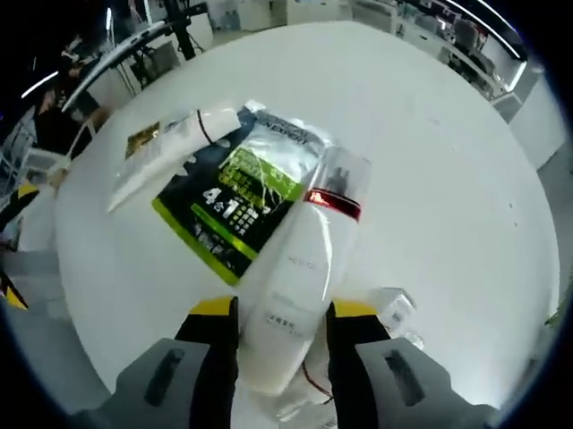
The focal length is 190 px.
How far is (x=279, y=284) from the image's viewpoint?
96 millimetres

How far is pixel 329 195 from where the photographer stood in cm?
12.1

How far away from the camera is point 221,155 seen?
171 mm

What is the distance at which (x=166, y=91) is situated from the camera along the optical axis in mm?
241

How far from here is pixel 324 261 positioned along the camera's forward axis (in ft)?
0.332

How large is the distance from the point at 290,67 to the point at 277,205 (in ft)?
0.789

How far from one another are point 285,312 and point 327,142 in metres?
0.153

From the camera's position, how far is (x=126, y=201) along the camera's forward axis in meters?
0.164

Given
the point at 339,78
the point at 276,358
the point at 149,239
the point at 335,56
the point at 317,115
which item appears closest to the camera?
the point at 276,358

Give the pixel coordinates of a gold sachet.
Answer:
(144, 141)

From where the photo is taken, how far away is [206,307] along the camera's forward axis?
87 mm

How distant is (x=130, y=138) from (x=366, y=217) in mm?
326

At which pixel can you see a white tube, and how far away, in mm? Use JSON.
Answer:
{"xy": [166, 158], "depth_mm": 154}

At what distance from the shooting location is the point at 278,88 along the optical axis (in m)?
0.210

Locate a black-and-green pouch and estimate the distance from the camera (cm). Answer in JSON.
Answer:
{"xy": [236, 201], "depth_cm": 15.4}

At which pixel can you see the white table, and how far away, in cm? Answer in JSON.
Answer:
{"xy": [438, 162], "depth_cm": 16.4}

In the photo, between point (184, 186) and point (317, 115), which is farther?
point (317, 115)

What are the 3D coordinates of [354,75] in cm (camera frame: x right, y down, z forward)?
(11.1, -22.0, 22.4)

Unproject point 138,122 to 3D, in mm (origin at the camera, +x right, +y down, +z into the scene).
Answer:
(-237, -152, 216)

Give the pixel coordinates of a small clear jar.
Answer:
[391, 307]

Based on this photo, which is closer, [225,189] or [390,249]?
[390,249]

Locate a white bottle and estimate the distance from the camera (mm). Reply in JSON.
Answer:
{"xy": [292, 285], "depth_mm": 95}

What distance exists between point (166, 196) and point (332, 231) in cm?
15.4
